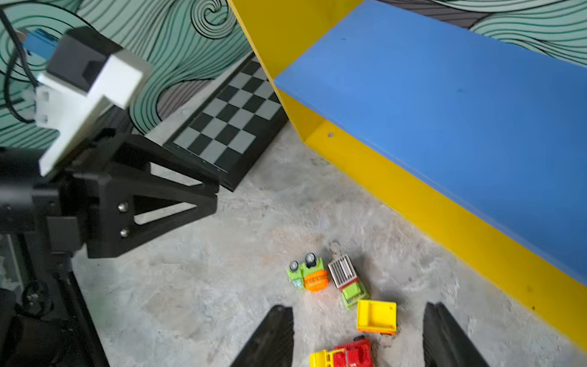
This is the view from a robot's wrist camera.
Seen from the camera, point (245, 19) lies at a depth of 0.333 metres.
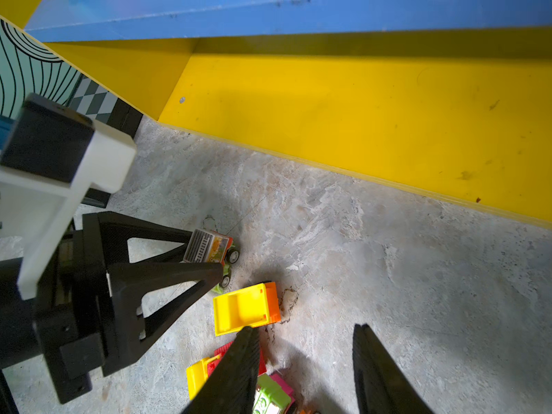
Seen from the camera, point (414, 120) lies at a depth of 0.169 metres.
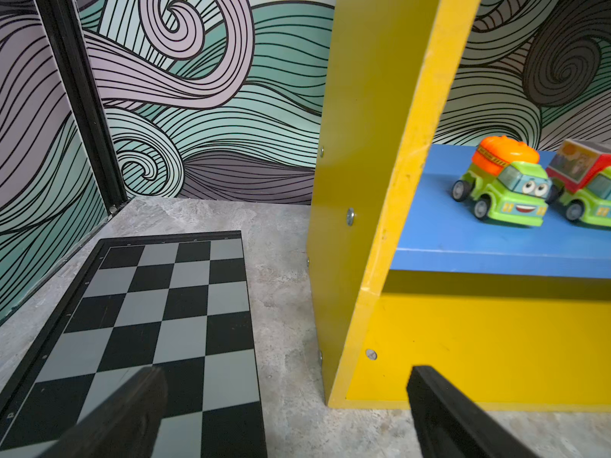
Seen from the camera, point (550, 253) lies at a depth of 0.138 metres.
